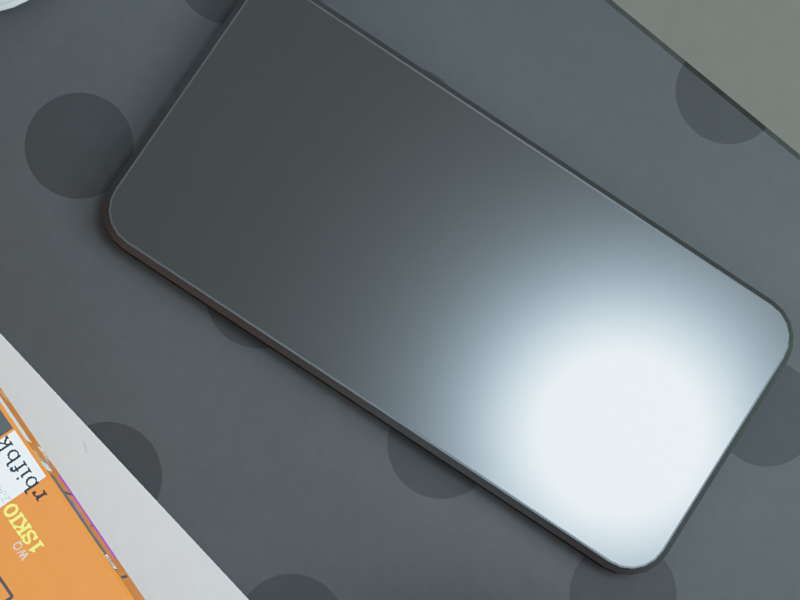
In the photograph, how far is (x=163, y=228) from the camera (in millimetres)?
487

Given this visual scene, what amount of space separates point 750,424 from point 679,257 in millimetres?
45

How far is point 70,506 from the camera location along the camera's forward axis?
44.3cm

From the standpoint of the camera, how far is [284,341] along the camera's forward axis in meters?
0.486

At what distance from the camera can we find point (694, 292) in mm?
495

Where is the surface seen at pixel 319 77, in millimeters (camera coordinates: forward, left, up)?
(494, 20, 54)

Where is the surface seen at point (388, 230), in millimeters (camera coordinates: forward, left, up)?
(491, 3, 17)

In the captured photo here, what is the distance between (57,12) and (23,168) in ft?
0.131

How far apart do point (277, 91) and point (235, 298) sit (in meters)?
0.052

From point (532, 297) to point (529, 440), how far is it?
35 mm

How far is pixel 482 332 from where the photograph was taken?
0.490 metres

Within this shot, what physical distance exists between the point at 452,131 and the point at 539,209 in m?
0.029

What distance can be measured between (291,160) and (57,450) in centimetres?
8.9

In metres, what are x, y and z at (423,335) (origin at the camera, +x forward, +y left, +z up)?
(0.489, -0.006, -0.009)

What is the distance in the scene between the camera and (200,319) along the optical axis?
493 millimetres

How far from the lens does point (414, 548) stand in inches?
19.31

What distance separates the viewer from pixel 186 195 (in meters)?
0.488

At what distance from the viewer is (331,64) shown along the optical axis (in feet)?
1.624
